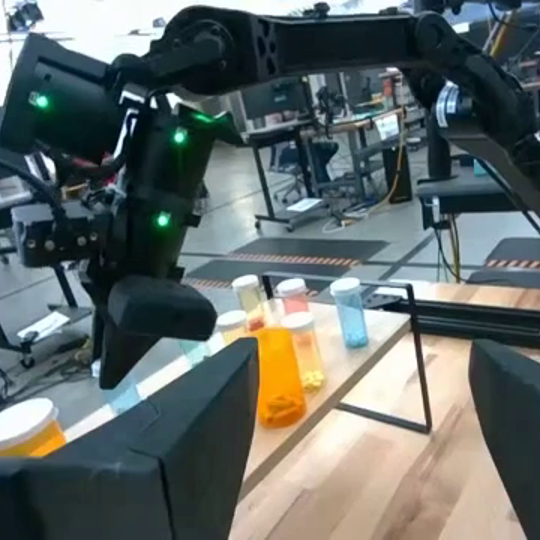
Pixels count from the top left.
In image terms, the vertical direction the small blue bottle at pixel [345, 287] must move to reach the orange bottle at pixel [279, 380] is down.
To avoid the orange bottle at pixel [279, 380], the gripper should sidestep right.
